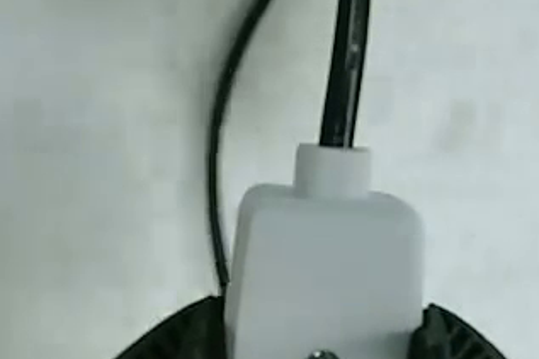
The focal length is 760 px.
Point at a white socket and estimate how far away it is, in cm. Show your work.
Location: (317, 267)
Edge pixels: (227, 323), (408, 335)
Apparent size = √((408 - 227)² + (335 - 323)²) = 181 px
Physical size ≈ 3.0 cm
Distance from the camera = focal length × physical size / apparent size = 760 × 3.0 / 181 = 12.6 cm
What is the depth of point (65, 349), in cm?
19.9
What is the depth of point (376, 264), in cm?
12.6
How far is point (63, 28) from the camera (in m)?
0.175
